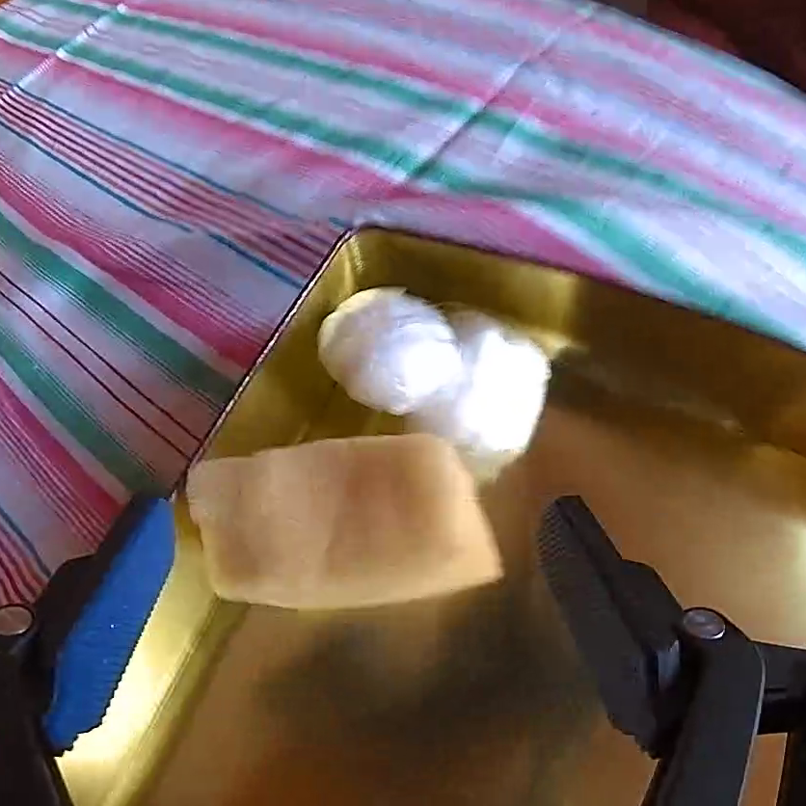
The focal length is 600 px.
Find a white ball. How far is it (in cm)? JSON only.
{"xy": [384, 345], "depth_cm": 16.3}
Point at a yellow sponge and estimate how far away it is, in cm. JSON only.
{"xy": [324, 523], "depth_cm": 13.2}
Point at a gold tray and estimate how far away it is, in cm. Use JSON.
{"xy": [410, 759], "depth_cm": 14.3}
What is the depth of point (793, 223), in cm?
21.1
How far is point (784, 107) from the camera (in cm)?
24.8
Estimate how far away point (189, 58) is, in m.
0.339
